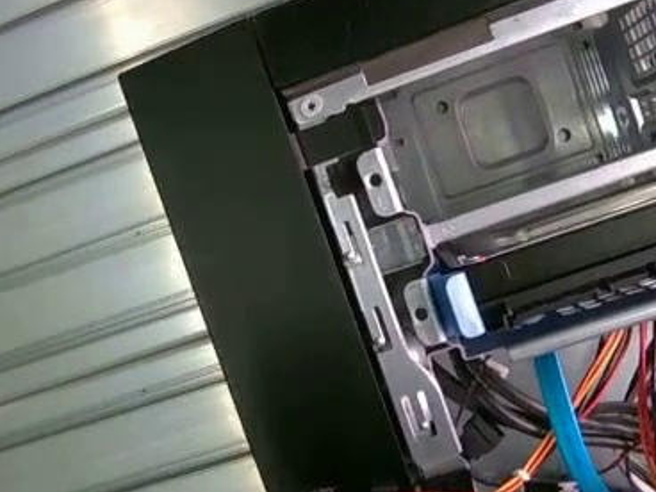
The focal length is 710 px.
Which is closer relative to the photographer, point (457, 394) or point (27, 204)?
point (457, 394)

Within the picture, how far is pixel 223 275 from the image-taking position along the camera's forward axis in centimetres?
16.9

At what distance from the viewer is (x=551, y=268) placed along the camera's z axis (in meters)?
0.182

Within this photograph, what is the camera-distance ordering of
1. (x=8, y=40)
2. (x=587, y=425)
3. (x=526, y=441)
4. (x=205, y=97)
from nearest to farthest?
(x=205, y=97)
(x=587, y=425)
(x=526, y=441)
(x=8, y=40)

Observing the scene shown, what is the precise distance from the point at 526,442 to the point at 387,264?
18.0 cm

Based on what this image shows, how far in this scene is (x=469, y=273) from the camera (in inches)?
7.19

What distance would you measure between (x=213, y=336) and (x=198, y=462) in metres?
0.206

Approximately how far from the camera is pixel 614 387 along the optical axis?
0.957 feet

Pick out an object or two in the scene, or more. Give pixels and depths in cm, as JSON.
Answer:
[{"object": "disk", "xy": [599, 295], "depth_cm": 18.2}]

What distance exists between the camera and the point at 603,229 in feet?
0.591

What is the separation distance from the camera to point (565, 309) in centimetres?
18.5

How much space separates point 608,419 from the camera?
0.275 meters

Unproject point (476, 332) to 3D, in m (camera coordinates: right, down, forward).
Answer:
(0.037, 0.021, 0.175)

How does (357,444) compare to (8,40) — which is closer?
(357,444)

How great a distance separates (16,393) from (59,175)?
4.52 inches

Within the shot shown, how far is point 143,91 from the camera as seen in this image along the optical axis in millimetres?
167

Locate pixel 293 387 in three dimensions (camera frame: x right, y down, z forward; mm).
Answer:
(-8, 34, 170)

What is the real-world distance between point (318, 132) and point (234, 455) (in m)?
0.230
